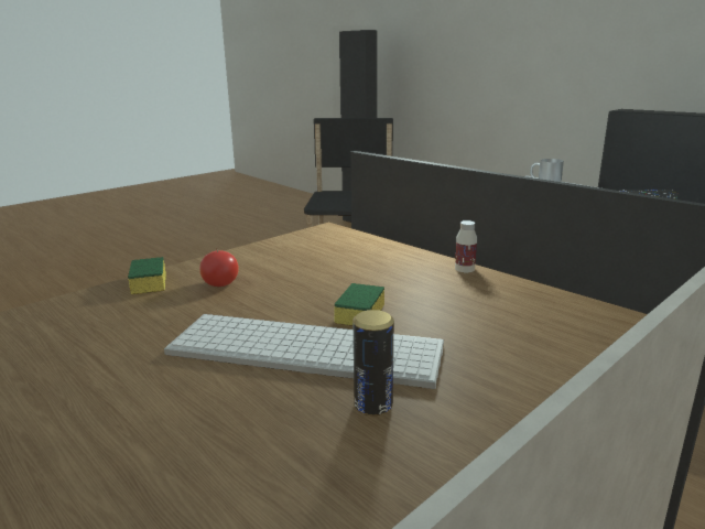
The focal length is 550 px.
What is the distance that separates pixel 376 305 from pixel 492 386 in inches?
10.87

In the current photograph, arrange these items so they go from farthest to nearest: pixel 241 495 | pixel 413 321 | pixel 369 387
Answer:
pixel 413 321 > pixel 369 387 > pixel 241 495

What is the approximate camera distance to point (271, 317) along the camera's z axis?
39.93 inches

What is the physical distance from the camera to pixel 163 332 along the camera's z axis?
0.966 m

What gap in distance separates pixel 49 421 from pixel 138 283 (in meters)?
0.422

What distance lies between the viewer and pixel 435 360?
0.837 metres

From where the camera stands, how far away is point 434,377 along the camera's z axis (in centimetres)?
79.4

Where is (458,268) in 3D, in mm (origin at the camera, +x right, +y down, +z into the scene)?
(235, 9, 1218)

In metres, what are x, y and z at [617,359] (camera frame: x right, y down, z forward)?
(0.299, 0.108, 0.623)

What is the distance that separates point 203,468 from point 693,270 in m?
0.924

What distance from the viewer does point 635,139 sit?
7.792ft

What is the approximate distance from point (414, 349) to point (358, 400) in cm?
16.6

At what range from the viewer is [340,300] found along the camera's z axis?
3.246ft

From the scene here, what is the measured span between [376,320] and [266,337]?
0.897ft

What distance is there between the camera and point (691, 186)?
2266 millimetres

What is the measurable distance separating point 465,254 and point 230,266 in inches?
19.67

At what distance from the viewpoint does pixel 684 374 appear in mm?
889

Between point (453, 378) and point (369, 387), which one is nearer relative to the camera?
point (369, 387)

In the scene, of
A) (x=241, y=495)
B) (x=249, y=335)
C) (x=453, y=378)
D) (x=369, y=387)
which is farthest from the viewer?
(x=249, y=335)

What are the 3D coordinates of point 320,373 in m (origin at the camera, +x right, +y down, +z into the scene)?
(-0.049, 0.163, 0.828)

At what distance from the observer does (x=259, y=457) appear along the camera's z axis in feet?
2.164

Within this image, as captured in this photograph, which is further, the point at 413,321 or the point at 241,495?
the point at 413,321

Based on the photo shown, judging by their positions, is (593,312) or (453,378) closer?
(453,378)
